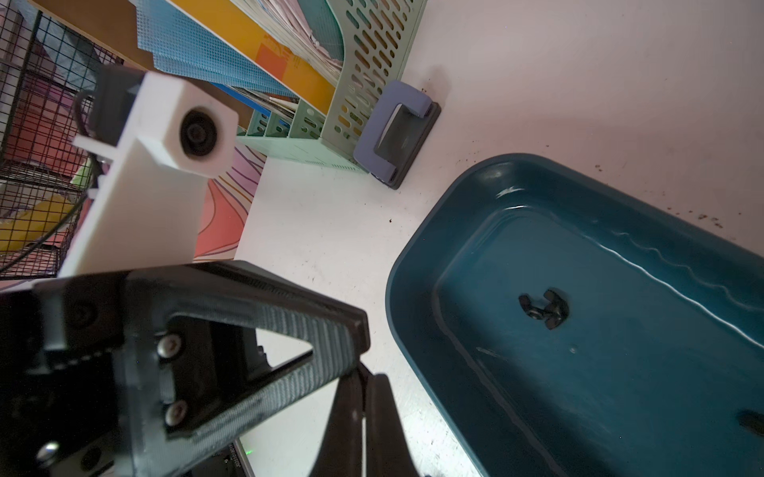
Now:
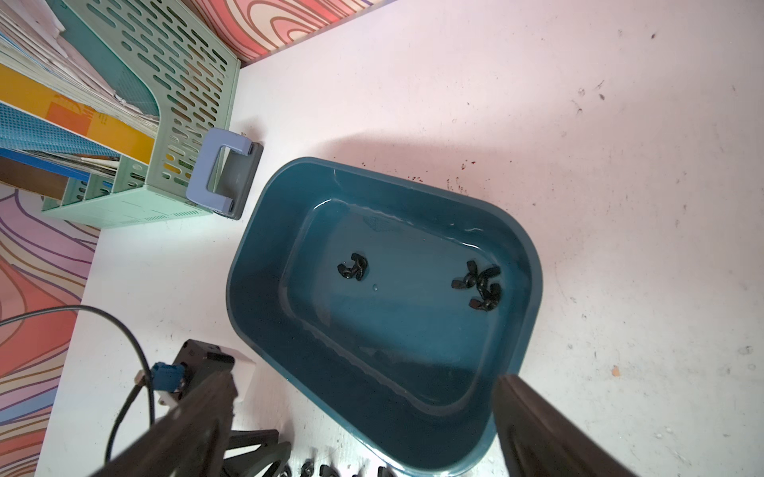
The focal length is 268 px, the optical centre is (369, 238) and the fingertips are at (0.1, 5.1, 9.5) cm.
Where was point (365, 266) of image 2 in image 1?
[564, 316]
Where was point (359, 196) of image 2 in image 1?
[575, 212]
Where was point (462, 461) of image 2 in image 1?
out of view
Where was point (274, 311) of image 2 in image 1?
[425, 314]
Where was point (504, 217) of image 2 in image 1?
out of view
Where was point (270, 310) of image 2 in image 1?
[423, 314]
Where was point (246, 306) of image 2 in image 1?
[402, 306]
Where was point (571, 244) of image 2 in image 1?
out of view
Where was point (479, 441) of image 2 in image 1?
out of view
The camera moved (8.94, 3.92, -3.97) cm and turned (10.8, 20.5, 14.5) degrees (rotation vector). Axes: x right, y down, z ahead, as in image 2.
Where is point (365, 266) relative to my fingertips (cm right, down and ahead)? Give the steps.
In image 1: (564, 316)
Lens distortion: small
Without the rotation = (564, 316) rotated by (-10.8, -20.5, -14.5) degrees = (467, 320)
Shift in x = 467 - 365 = 102 px
Pixels from centre = 467 - 369 = 98 px
Depth = (focal length · move right - pixels from centre · move ahead) / shift = (268 · 8.94 - 98 · (-3.97)) / 102 = (2395.92 - (-389.06)) / 102 = 2784.98 / 102 = 27.3 cm
Right of the camera ≈ -0.4 cm
Down from the camera ≈ 2.7 cm
Offset = (right, down, depth) - fingertips = (-0.4, 2.7, 27.3) - (0.1, 5.1, 9.5) = (-0.5, -2.4, 17.8) cm
Between the fingers? no
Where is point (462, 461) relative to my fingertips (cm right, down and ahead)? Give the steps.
In image 1: out of view, so can't triangulate
Estimated depth ≈ 14.9 cm
Right of the camera ≈ 5.3 cm
Down from the camera ≈ 11.6 cm
Offset = (right, down, depth) - fingertips = (5.3, 11.6, 14.9) - (0.1, 5.1, 9.5) = (5.2, 6.5, 5.4) cm
Between the fingers? no
